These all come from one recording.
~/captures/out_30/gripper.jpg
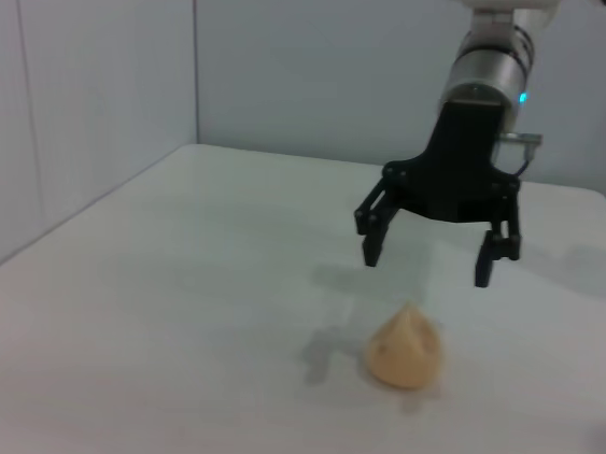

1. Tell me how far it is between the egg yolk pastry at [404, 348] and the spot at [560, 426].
11.3 cm.
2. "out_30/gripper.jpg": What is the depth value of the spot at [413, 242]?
70.5 cm.
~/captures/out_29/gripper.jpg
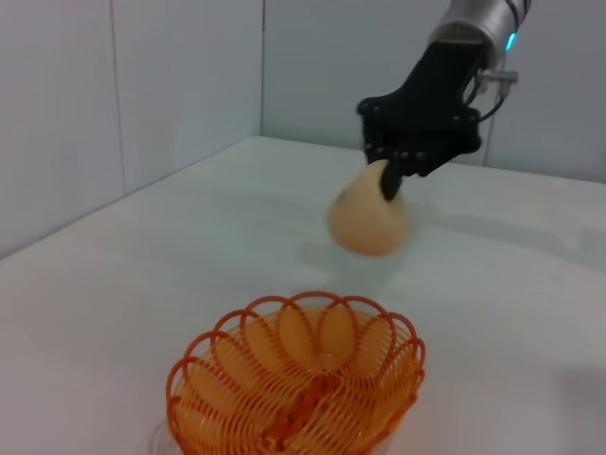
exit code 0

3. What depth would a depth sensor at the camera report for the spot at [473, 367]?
43.5 cm.
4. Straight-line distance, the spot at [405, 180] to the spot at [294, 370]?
50.8 cm.
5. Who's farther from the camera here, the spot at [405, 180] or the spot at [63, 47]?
The spot at [405, 180].
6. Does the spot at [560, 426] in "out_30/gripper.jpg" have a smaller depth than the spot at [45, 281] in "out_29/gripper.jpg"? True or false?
True.
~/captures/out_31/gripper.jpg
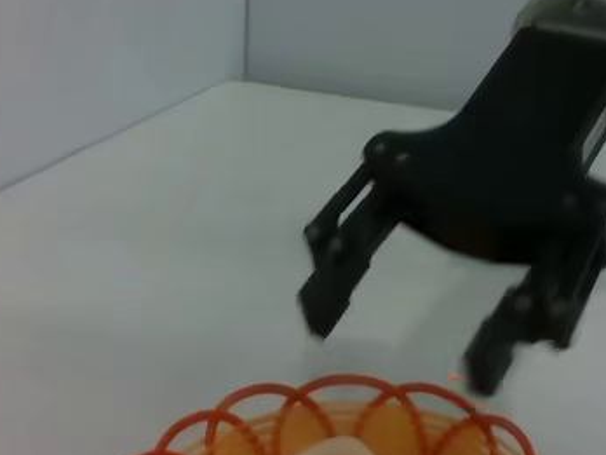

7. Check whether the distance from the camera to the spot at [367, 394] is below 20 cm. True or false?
False.
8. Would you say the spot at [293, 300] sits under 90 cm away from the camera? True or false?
True.
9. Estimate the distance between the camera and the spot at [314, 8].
99.2 cm.
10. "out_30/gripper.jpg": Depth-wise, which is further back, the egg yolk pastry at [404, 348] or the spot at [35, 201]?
The spot at [35, 201].
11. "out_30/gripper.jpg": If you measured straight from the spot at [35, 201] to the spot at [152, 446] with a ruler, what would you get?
33.2 cm.
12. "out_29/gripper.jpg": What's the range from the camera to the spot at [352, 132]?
98.7 cm.
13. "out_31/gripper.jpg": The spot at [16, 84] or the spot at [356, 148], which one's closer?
The spot at [16, 84].
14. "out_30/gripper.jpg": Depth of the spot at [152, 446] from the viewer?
39.6 cm.
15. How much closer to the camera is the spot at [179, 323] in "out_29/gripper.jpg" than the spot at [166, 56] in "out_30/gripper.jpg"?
39.8 cm.
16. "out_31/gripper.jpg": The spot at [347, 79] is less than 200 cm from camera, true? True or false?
True.
